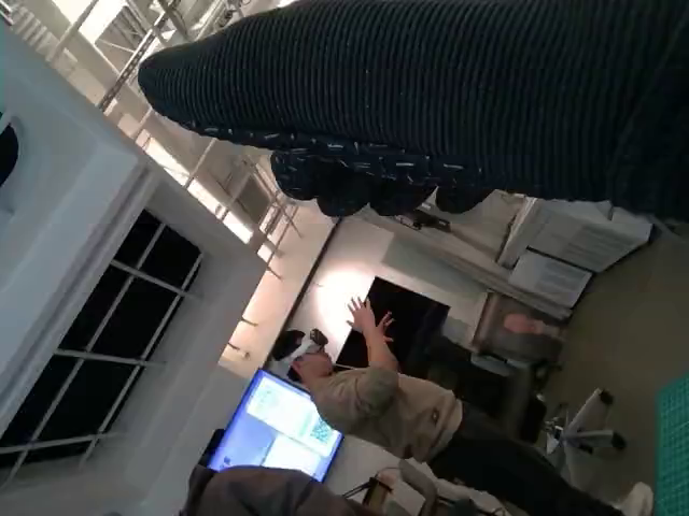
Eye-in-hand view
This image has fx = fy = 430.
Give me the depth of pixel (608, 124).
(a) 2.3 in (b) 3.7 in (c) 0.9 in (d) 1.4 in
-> (a)
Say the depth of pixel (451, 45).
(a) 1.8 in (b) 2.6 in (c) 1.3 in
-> (b)
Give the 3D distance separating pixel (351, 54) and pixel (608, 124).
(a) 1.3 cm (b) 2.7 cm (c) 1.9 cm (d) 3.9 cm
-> (d)
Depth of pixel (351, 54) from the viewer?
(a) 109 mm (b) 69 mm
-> (b)
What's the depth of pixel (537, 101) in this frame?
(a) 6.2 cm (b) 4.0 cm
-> (a)
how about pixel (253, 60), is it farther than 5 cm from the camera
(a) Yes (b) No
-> (a)
